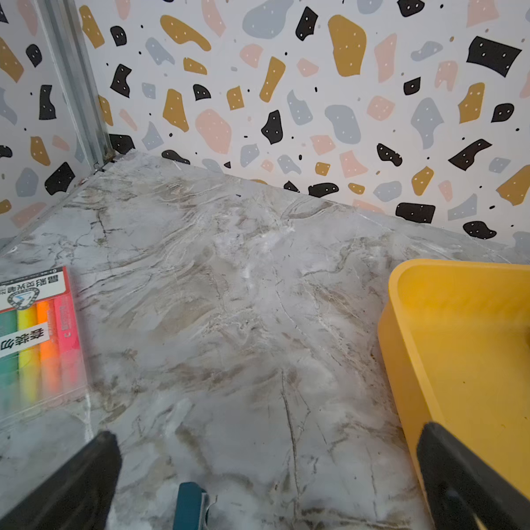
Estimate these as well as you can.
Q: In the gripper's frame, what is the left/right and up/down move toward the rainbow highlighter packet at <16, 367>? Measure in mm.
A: 193mm to the left, 77mm down
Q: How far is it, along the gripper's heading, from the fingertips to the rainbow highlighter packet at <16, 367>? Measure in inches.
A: 4.6in
